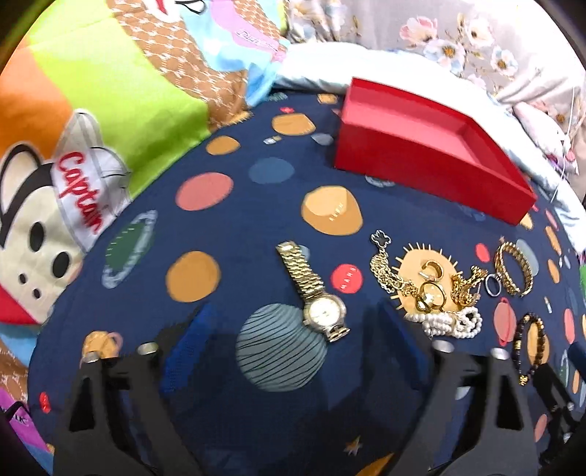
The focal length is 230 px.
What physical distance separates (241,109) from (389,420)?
0.386m

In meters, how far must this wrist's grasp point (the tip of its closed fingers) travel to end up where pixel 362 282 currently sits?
0.044

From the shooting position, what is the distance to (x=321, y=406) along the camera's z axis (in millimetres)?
89

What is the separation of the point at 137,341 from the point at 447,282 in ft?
0.689

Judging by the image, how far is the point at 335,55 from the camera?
1.859ft

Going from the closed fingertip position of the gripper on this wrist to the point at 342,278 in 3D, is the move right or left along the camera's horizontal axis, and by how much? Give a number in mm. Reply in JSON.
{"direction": "right", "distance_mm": 30}

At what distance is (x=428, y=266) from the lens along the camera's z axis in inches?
5.57

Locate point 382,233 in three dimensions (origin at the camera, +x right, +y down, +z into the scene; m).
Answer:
(0.065, -0.004, 0.156)

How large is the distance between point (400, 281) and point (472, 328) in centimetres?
6.9

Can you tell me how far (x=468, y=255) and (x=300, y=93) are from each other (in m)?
0.376

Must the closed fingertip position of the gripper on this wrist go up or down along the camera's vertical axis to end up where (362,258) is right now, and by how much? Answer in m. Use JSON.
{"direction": "up", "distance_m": 0.021}

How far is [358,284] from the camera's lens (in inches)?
5.20

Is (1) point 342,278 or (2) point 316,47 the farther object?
(2) point 316,47

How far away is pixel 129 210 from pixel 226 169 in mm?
101

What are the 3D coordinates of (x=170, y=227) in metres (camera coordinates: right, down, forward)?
(-0.093, -0.008, 0.153)

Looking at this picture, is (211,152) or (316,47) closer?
(211,152)

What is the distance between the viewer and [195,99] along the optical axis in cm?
22.1

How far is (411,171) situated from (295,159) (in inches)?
4.34

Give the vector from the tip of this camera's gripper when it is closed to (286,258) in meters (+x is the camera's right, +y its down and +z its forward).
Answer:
(-0.004, -0.022, 0.008)

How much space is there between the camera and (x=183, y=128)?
21.2 centimetres

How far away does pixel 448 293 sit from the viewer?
0.129m

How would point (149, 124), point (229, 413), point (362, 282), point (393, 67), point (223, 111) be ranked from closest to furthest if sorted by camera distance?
1. point (229, 413)
2. point (362, 282)
3. point (149, 124)
4. point (223, 111)
5. point (393, 67)

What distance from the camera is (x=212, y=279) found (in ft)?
0.425

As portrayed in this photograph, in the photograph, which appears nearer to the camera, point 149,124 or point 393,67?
point 149,124

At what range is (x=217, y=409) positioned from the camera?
0.085 meters

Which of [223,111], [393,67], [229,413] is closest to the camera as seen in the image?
[229,413]

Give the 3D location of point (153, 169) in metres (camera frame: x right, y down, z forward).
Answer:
(-0.145, -0.071, 0.194)
